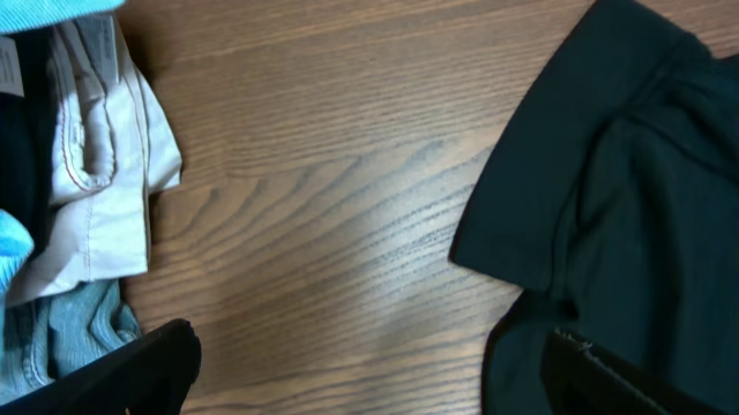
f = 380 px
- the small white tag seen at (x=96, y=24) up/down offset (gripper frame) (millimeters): up by 73
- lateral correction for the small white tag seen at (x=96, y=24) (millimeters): left by 153
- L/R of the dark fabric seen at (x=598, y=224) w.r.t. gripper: right
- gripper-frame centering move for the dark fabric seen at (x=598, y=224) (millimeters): right by 144, then down by 40
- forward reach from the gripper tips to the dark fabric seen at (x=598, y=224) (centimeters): 13.6
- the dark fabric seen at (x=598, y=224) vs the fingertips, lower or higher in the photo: higher
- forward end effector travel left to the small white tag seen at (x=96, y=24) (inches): 6.3
